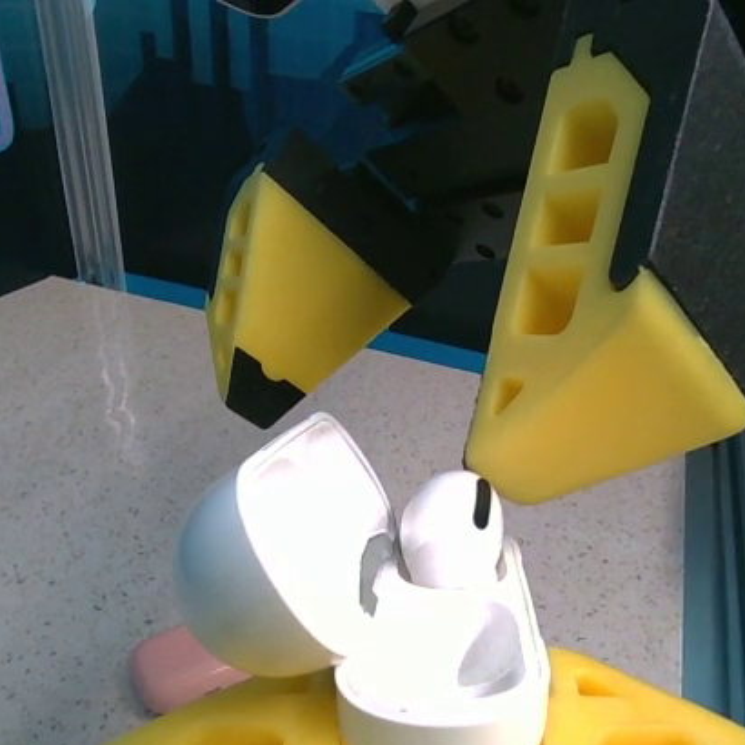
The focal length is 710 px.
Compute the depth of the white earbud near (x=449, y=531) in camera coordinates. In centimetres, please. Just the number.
9.5
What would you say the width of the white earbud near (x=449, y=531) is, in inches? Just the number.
0.6
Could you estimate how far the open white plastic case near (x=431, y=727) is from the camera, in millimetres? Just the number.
60
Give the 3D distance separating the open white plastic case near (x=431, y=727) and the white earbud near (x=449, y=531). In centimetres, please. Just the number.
3.7
